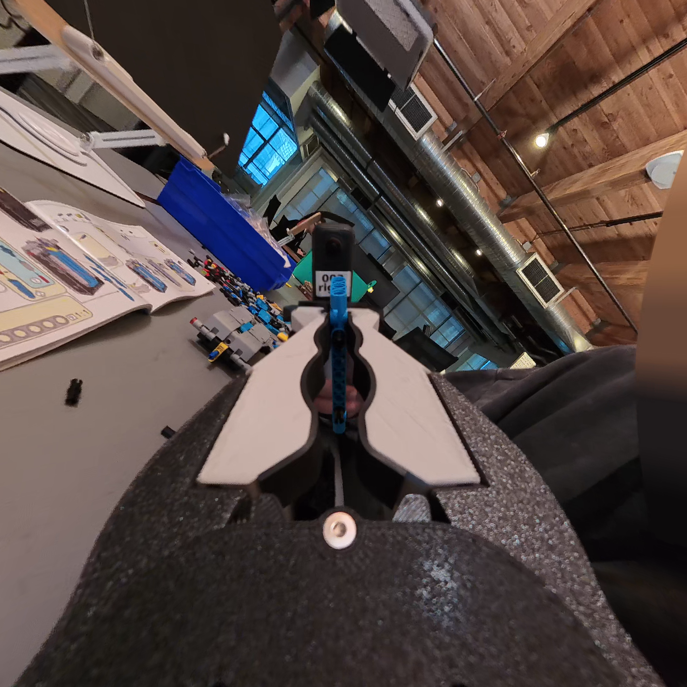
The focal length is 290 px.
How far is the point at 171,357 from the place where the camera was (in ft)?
0.83

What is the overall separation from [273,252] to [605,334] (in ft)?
17.76

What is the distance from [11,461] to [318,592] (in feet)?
0.51

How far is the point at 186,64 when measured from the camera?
0.39 m

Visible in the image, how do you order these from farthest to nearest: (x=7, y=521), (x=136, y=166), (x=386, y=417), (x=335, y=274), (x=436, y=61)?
(x=436, y=61), (x=136, y=166), (x=335, y=274), (x=7, y=521), (x=386, y=417)

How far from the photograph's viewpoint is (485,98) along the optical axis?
2786 millimetres

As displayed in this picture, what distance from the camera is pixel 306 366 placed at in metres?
0.10

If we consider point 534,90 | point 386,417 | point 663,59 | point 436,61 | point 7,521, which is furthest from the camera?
point 436,61

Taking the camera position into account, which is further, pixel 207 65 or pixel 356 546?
pixel 207 65

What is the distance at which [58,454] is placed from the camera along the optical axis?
13.5 centimetres

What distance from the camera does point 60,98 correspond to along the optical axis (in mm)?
3152

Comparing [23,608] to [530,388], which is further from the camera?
[530,388]

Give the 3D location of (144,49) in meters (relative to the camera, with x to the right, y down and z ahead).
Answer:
(-0.232, -0.342, 0.335)

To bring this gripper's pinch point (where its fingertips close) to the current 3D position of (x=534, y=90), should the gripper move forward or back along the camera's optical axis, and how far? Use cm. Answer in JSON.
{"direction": "forward", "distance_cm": 258.6}

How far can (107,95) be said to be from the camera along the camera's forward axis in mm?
3533

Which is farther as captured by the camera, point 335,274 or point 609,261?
point 609,261

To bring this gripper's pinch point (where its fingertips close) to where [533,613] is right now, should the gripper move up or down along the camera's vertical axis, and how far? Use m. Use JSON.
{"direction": "down", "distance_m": 0.054}

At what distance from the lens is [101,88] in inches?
136.86

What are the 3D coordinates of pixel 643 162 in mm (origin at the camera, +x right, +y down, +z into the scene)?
(2334, -1409, 2245)

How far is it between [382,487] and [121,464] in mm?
154

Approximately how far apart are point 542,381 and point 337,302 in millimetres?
344

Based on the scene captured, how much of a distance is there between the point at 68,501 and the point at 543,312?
4822mm

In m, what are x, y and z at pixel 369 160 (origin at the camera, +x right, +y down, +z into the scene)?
(0.438, -3.143, 4.939)

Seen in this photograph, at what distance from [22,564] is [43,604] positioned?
0.02 metres

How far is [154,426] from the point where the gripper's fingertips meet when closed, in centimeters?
14.5

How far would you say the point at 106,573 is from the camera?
0.05 metres

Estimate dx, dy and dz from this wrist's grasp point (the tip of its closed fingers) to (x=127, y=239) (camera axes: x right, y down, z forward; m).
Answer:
(-0.258, -0.109, 0.192)
